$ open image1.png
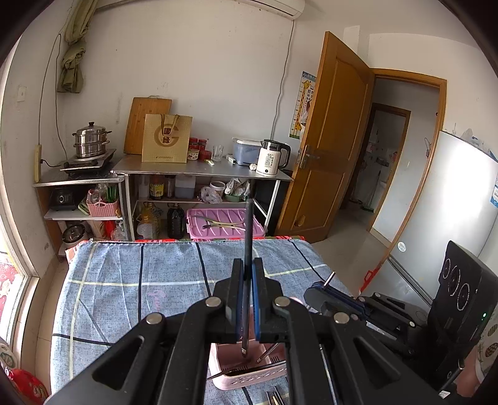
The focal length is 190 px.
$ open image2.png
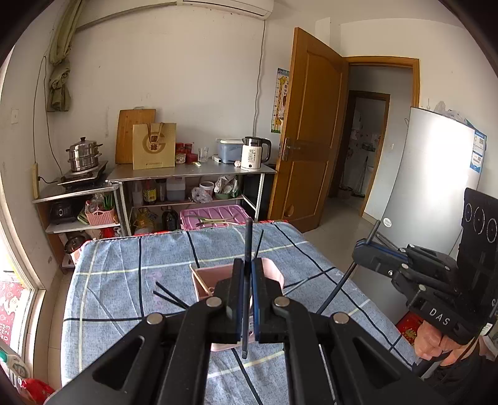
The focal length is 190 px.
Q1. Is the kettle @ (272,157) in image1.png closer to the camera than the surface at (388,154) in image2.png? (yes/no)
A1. Yes

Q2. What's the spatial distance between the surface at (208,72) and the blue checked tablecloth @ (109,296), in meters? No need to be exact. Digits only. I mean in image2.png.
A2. 1.6

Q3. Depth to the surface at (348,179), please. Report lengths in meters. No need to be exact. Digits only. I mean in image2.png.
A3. 3.4

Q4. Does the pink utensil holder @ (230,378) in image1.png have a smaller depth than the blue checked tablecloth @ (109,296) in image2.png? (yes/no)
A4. Yes

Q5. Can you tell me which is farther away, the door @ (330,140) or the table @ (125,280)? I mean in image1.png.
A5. door

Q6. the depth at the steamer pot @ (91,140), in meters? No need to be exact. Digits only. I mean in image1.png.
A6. 0.8

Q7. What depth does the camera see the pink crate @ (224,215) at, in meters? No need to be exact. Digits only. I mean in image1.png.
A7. 1.5

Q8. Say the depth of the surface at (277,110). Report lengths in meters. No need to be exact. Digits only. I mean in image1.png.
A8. 1.5

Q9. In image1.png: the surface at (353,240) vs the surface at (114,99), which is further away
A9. surface at (353,240)

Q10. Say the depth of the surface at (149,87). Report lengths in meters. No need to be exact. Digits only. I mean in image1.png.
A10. 1.1

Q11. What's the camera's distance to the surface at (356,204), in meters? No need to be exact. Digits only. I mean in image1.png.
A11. 3.2

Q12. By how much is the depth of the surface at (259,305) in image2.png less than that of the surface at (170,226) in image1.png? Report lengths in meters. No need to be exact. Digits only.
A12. 1.5

